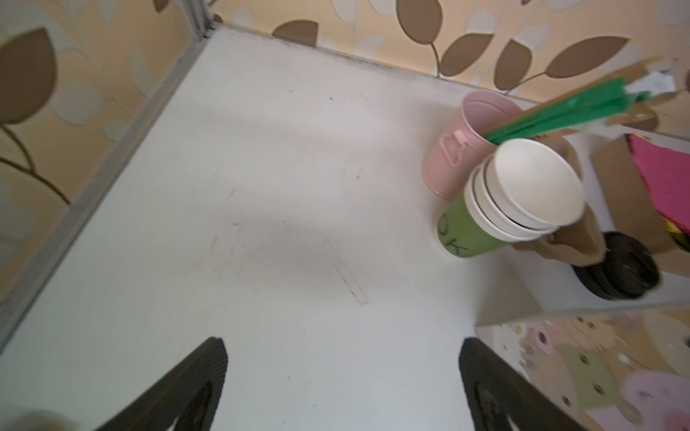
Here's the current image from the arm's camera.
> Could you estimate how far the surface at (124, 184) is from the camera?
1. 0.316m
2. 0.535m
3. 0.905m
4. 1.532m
1. 0.316m
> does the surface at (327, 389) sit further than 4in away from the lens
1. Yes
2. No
1. Yes
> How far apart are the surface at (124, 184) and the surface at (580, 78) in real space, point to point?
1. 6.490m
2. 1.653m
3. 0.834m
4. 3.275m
3. 0.834m
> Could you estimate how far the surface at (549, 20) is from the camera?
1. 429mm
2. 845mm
1. 429mm
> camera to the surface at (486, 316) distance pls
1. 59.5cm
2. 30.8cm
2. 30.8cm
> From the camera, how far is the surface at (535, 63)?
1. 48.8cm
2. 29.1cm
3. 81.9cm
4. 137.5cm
1. 48.8cm
